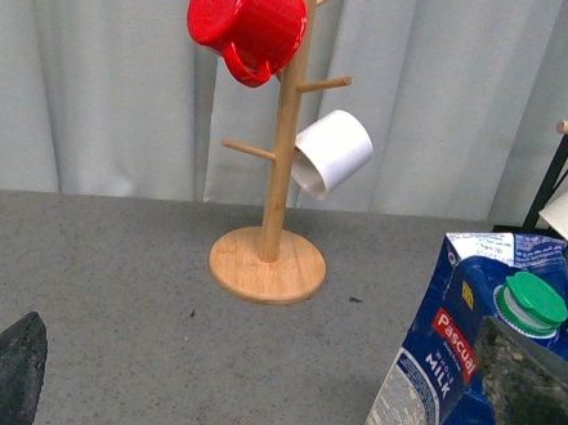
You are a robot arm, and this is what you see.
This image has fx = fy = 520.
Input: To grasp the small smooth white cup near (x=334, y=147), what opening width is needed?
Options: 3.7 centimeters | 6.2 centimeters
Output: 6.2 centimeters
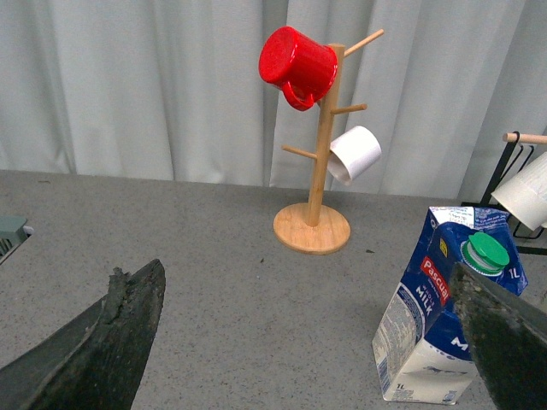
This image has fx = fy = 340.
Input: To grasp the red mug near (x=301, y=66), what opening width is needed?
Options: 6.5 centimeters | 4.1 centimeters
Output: 6.5 centimeters
